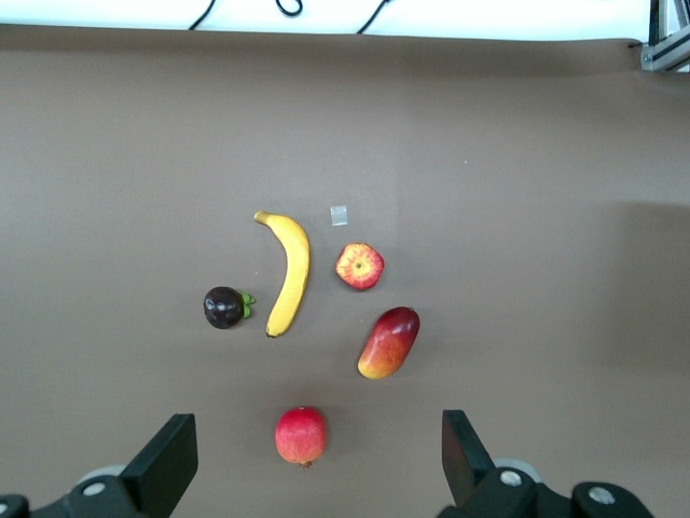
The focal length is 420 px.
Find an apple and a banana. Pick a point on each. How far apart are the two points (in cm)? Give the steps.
Apple: pixel (360, 264), depth ≈ 59.7 cm
Banana: pixel (291, 234), depth ≈ 62.4 cm
Gap in the image plane ≈ 11.1 cm
Depth gap = 62.4 - 59.7 = 2.7 cm
Total distance = √(gap in the image plane² + depth gap²) = √(11.1² + 2.7²) = 11.4 cm
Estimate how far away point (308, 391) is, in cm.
66.0
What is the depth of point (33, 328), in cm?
64.5
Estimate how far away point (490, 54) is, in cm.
65.7
